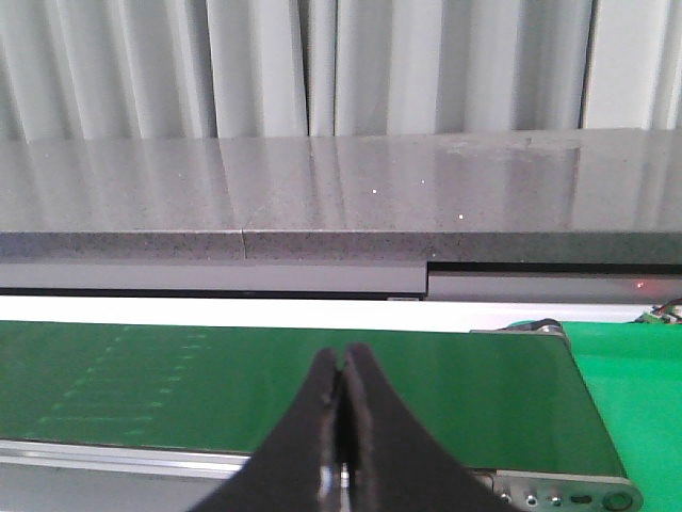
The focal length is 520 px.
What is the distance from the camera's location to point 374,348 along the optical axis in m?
0.43

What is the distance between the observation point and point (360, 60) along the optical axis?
3.552 feet

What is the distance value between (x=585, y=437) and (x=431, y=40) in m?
0.91

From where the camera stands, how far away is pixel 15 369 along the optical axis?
0.43m

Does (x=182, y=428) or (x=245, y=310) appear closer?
(x=182, y=428)

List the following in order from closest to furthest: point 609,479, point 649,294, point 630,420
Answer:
point 609,479 → point 630,420 → point 649,294

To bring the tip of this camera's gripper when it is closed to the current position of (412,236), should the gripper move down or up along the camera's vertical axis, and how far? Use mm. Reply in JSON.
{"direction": "up", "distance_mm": 40}

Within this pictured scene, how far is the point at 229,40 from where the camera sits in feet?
3.51

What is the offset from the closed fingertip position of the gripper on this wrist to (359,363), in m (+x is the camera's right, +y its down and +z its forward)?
(0.001, -0.009, -0.015)

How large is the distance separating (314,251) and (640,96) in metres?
0.85

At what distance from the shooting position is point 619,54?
105.3 cm

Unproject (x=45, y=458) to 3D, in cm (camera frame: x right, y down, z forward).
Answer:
(-19.7, 14.5, 35.7)

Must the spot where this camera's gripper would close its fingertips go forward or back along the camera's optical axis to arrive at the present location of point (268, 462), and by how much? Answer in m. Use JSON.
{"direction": "back", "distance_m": 0.045}

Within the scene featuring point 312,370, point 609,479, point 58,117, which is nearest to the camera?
point 312,370

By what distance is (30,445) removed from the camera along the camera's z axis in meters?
0.35

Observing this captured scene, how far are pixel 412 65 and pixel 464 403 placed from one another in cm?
87.1

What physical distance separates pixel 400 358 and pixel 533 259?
261 millimetres

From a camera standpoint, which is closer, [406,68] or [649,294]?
[649,294]

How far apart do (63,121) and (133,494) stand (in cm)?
102.2

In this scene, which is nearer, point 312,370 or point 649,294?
point 312,370

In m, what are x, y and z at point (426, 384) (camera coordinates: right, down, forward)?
(0.065, 0.103, 0.386)

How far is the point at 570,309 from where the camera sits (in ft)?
2.00

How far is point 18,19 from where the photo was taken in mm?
1081

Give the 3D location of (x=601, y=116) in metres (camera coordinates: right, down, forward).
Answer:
(0.554, -0.266, 1.112)

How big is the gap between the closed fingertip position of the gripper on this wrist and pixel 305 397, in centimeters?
2.8

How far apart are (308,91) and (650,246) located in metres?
0.76

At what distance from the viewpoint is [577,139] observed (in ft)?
3.42
